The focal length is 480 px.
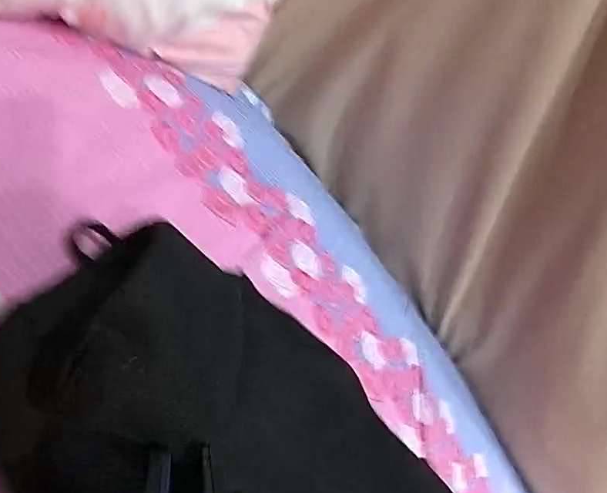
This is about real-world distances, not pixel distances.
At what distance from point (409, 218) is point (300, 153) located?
0.477 feet

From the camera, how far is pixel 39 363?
146mm

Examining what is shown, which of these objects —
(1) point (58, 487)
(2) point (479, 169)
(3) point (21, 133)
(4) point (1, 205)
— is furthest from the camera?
(2) point (479, 169)

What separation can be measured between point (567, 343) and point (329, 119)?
1.185 ft

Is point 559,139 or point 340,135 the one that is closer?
point 559,139

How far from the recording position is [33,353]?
149 millimetres

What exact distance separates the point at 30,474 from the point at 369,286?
407 mm

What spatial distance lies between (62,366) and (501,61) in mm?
441

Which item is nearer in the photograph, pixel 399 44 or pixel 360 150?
pixel 399 44

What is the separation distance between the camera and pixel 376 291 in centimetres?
50.7

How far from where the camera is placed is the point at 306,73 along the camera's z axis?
1.666 ft

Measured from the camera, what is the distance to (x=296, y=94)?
1.725 ft

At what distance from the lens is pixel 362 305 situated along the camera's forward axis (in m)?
0.46

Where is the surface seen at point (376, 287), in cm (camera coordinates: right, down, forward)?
(7.9, 4.2, 51.3)

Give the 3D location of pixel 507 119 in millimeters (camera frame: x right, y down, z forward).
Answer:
(203, -130, 429)

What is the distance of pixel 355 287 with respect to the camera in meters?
0.47

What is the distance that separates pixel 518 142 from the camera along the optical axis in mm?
434

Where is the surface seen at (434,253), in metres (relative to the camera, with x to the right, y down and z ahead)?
(0.151, 0.004, 0.537)

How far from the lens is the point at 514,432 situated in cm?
58.3

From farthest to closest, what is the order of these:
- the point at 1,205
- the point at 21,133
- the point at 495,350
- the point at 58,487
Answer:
the point at 495,350
the point at 21,133
the point at 1,205
the point at 58,487

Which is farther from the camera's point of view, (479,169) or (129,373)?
(479,169)

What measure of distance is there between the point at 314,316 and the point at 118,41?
28.9 cm

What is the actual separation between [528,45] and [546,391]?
389mm
